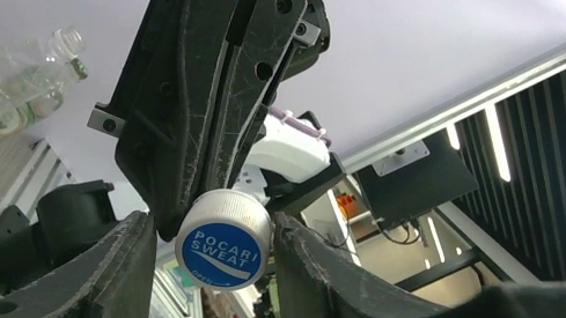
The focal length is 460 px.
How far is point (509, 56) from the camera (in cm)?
78.3
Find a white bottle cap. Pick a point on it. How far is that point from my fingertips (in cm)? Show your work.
Where the fingertips would meet: pixel (213, 223), depth ≈ 14.9 cm
White bottle cap: pixel (223, 241), depth ≈ 13.7 cm
Ahead = object depth - fingertip depth = 13.7 - 14.9 = -1.2 cm
Right of the fingertips ≈ 0.4 cm
Down from the fingertips ≈ 0.4 cm
Straight-line distance = √(ahead² + right² + down²) = √((-1.2)² + 0.4² + 0.4²) = 1.3 cm
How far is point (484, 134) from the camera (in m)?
4.095
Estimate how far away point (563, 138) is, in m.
3.054
